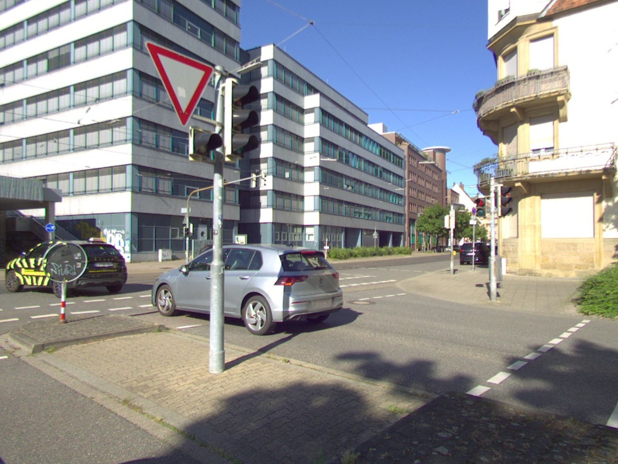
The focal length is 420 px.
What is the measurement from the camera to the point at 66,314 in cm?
891

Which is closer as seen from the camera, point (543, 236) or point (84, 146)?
point (543, 236)

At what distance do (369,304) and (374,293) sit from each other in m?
2.79

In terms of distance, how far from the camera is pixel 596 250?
56.0 feet

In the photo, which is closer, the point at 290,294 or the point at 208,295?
the point at 290,294

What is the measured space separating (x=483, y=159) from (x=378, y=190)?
56.3m

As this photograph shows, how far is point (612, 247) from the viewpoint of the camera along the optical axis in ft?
54.8

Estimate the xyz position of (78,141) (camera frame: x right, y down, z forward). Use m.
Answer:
(-20.20, -7.74, 37.58)

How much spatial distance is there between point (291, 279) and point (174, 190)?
111 feet

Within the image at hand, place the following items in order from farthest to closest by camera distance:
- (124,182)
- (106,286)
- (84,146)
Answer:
(84,146) > (124,182) > (106,286)

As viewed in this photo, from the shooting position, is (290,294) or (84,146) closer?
(290,294)

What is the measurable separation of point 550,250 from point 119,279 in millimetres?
16940

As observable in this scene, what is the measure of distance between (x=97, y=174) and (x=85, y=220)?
407 centimetres

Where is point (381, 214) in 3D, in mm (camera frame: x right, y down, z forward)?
(13140, -3019, 76917)

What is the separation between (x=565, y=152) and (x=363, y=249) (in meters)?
39.8

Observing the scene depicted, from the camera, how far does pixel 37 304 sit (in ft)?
34.4

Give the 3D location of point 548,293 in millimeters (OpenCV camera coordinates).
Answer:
(7582, 1891, 13371)

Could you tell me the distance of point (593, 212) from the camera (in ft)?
57.0

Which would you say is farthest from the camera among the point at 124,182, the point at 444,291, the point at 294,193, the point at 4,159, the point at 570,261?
the point at 294,193

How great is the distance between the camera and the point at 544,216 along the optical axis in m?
18.6

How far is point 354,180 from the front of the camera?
65601 millimetres

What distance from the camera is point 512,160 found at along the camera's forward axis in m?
18.4

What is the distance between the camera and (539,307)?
10.8 m
